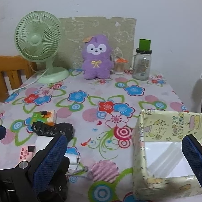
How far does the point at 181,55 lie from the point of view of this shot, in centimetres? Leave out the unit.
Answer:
66.4
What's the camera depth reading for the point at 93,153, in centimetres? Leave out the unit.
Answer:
29.8
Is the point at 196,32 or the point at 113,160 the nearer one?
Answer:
point at 113,160
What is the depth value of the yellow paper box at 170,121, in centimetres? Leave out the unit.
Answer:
26.1
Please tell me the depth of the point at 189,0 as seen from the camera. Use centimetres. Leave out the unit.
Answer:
48.4
